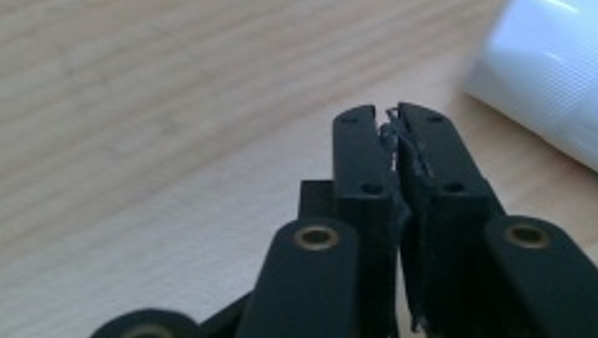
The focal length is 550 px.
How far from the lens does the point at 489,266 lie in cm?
6.9

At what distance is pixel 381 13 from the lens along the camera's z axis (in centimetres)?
16.5

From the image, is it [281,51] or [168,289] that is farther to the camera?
[281,51]

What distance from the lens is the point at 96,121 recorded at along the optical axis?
155 mm

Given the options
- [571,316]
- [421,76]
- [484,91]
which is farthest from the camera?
[421,76]

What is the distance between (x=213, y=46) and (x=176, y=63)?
1.2cm

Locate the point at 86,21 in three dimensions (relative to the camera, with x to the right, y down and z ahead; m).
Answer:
(-0.065, -0.046, 0.167)

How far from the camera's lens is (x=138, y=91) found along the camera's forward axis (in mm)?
158

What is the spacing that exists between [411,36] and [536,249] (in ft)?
0.350

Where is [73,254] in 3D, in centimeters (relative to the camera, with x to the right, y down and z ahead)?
(-5.6, 2.1, 14.1)

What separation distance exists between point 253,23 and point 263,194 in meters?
0.055

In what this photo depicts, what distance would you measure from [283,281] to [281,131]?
0.091m

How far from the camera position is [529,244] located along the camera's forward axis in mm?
69

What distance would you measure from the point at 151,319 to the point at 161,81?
10.7cm

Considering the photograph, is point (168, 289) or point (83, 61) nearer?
point (168, 289)

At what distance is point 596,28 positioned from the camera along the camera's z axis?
115 mm

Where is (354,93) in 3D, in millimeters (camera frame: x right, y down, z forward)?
(16, -22, 155)

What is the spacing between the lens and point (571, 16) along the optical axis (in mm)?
116

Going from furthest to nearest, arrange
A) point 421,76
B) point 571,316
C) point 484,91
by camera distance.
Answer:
point 421,76
point 484,91
point 571,316

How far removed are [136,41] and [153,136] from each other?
1.30 inches

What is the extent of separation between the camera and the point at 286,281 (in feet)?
0.207

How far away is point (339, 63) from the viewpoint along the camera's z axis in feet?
0.521

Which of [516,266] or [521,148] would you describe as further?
[521,148]
